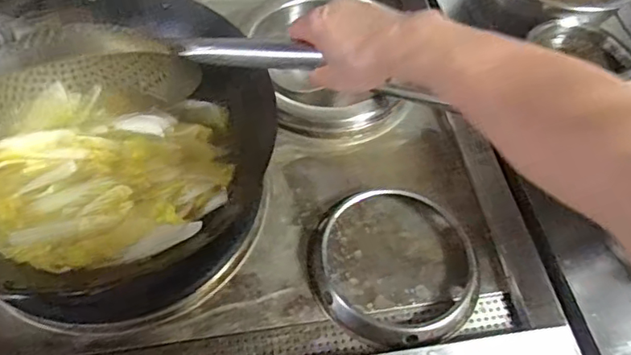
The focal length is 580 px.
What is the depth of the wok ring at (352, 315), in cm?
74.9
